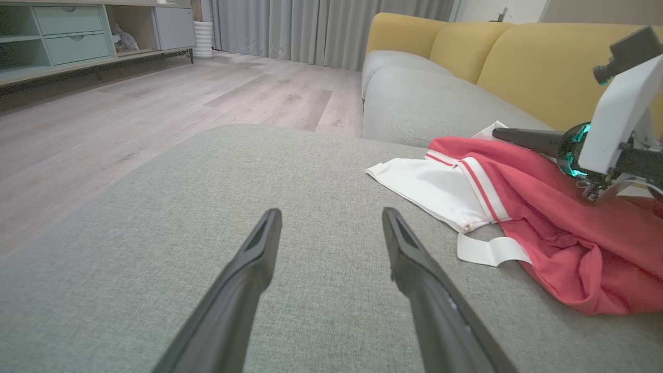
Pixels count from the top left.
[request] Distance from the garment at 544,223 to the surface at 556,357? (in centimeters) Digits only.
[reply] 12
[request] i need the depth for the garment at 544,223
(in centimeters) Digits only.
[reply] 23
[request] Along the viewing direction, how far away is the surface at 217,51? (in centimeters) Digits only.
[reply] 327
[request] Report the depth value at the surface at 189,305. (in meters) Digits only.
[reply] 0.16
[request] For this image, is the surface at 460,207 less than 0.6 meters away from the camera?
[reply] yes
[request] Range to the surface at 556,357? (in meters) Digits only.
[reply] 0.15
